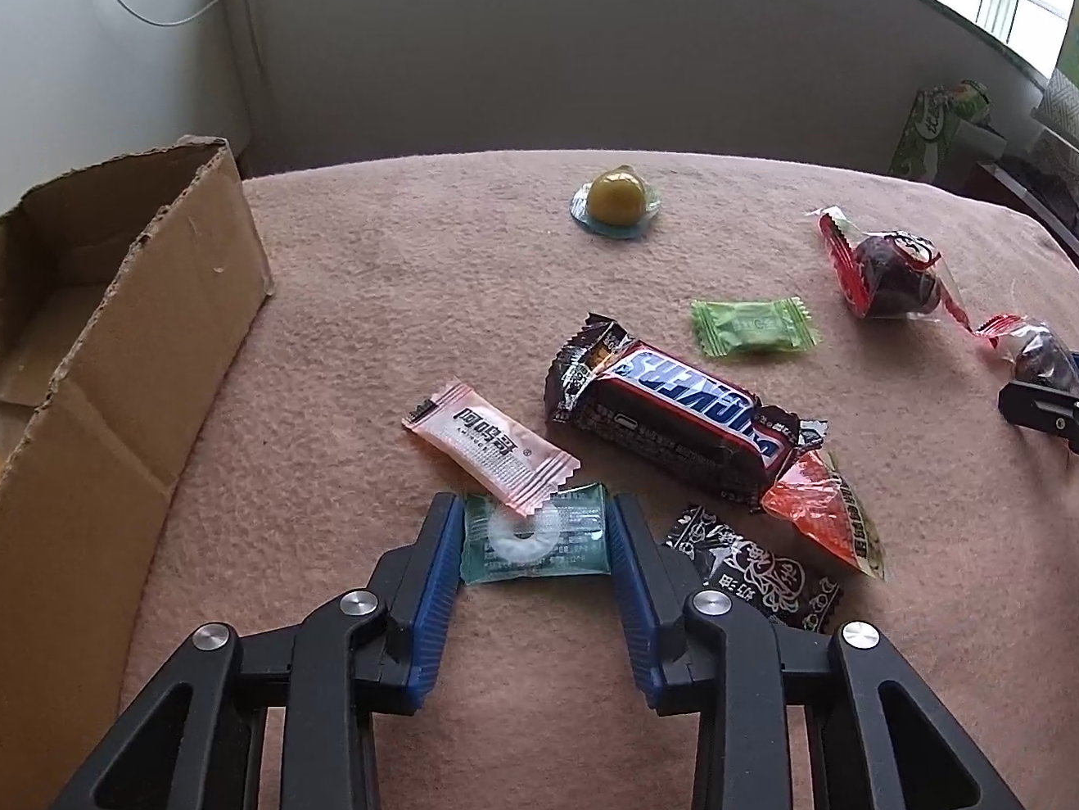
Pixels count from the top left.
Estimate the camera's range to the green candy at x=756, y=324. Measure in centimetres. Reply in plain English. Somewhere near 16.8 cm.
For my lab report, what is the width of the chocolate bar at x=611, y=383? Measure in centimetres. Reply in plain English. Something like 2.9 cm.
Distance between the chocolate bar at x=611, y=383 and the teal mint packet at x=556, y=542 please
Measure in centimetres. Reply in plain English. It comes to 4.4 cm.
